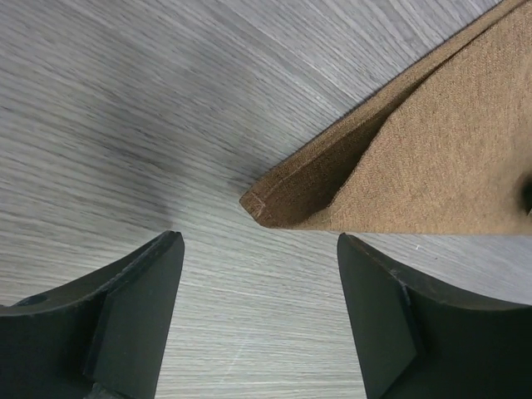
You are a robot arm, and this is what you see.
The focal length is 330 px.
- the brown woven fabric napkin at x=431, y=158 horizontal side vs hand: right
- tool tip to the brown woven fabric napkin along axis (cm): 7.6
